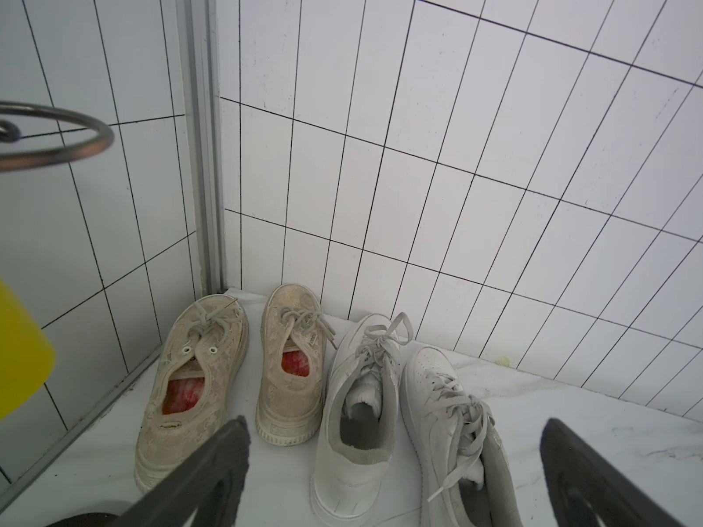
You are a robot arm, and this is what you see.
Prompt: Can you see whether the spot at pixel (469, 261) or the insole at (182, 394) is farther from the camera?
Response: The spot at pixel (469, 261).

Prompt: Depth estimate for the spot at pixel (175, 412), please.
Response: 11.7 in.

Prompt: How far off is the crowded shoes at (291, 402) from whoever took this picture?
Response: 13.1 in.

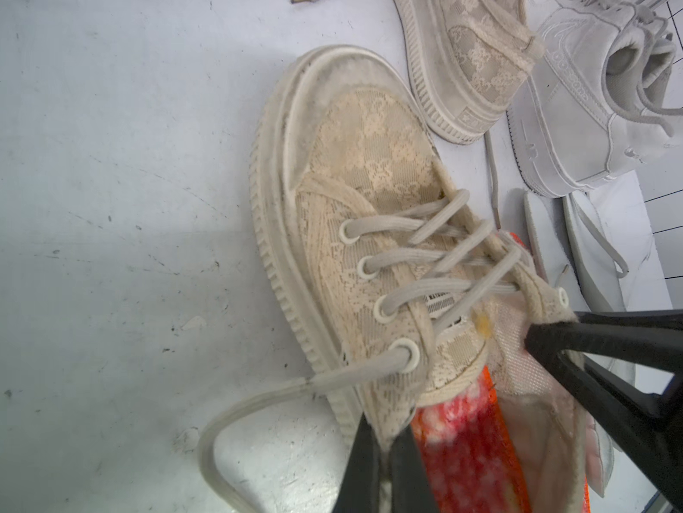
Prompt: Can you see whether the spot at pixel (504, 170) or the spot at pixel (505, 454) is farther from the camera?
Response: The spot at pixel (504, 170).

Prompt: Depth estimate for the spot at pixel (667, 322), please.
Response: 4.2 in.

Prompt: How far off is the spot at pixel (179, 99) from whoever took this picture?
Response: 6.3 in.

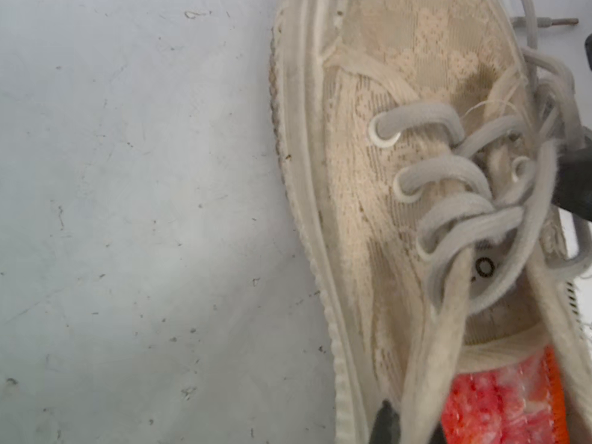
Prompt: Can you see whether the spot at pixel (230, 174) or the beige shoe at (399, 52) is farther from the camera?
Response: The spot at pixel (230, 174).

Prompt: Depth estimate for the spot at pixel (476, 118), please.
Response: 4.6 in.

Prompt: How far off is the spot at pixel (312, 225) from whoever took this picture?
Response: 4.4 in.

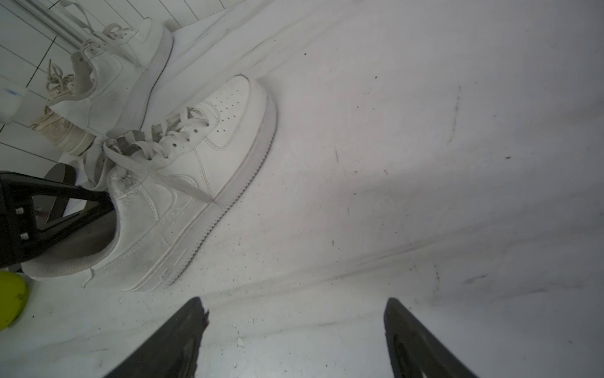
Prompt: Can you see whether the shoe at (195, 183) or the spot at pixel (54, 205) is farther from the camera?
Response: The spot at pixel (54, 205).

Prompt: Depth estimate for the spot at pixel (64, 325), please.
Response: 12.6 in.

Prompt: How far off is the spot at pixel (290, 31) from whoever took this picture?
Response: 13.1 in.

